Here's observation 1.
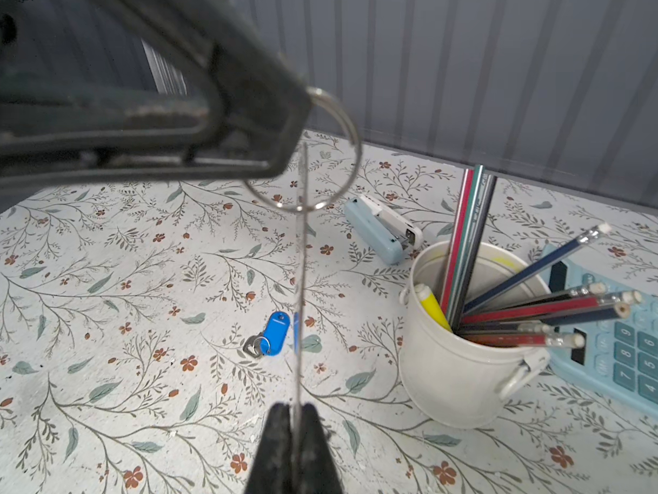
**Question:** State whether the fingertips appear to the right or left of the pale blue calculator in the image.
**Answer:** left

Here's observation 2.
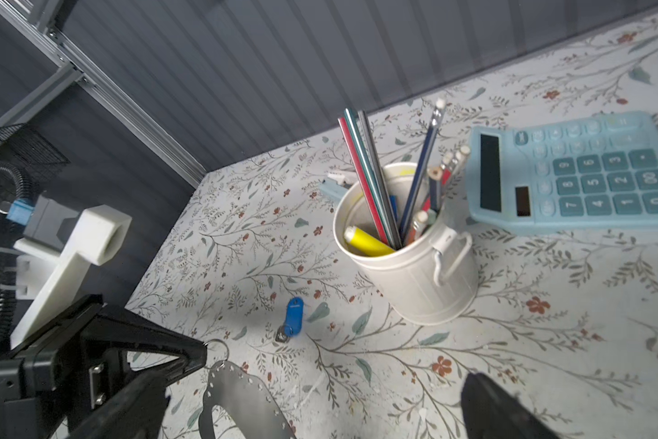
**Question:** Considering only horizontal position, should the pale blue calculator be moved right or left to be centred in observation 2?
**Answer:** left

